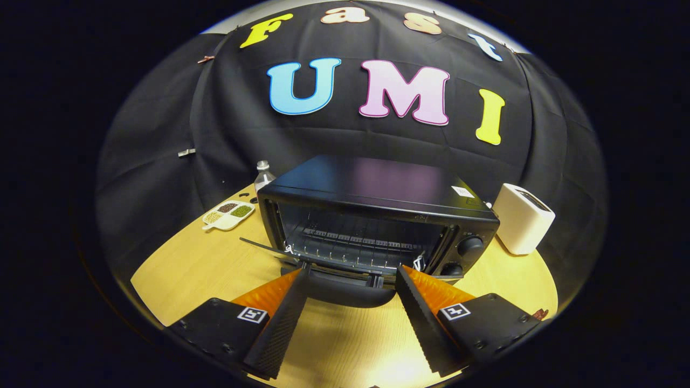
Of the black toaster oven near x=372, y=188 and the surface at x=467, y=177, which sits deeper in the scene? I'd go with the surface at x=467, y=177.
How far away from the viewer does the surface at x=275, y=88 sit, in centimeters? Around 55.5 cm.
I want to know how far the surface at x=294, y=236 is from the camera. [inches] I'd estimate 12.5 in.
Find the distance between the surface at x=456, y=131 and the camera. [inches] Depth: 22.7 in.
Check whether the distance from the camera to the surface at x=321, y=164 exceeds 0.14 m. Yes.
